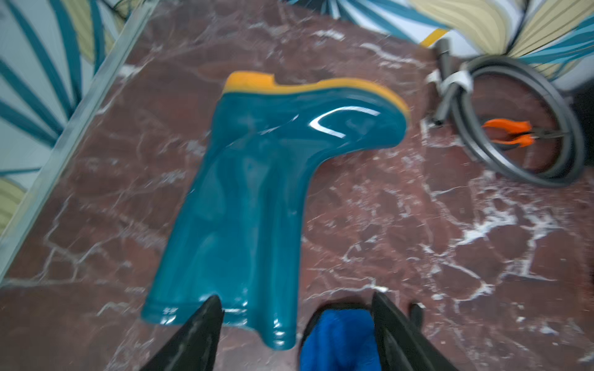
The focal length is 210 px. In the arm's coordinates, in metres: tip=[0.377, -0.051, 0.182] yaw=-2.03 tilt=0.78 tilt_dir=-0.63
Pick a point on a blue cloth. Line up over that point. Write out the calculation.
Blue cloth: at (339, 347)
Going straight down, the gripper lands at: (275, 274)
Error right in the picture ≈ 0.073 m
Error up in the picture ≈ -0.072 m
Picture right, in the arm's axes = (cos(yaw), sin(yaw)) = (cos(-2.03), sin(-2.03)) = (-0.443, -0.896)
Picture up, in the arm's axes = (-sin(yaw), cos(yaw)) = (0.896, -0.443)
Move = error right * picture right + error up * picture up = 0.073 * (-0.443, -0.896) + (-0.072) * (0.896, -0.443) = (-0.097, -0.034) m
New position = tip + move = (0.377, -0.051) + (-0.097, -0.034) = (0.280, -0.085) m
Distance to move = sqrt((-0.097)^2 + (-0.034)^2) = 0.103 m
Lined up before moving (within 0.02 m)? 0.103 >= 0.02, so no
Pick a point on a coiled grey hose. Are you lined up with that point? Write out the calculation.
Coiled grey hose: at (485, 151)
Going straight down, the gripper lands at: (275, 274)
Error right in the picture ≈ 0.310 m
Error up in the picture ≈ 0.154 m
Picture right, in the arm's axes = (cos(yaw), sin(yaw)) = (cos(-2.03), sin(-2.03)) = (-0.443, -0.896)
Picture up, in the arm's axes = (-sin(yaw), cos(yaw)) = (0.896, -0.443)
Move = error right * picture right + error up * picture up = 0.310 * (-0.443, -0.896) + 0.154 * (0.896, -0.443) = (0.001, -0.346) m
New position = tip + move = (0.377, -0.051) + (0.001, -0.346) = (0.378, -0.397) m
Distance to move = sqrt(0.001^2 + (-0.346)^2) = 0.346 m
Lined up (within 0.02 m)? 0.346 >= 0.02, so no
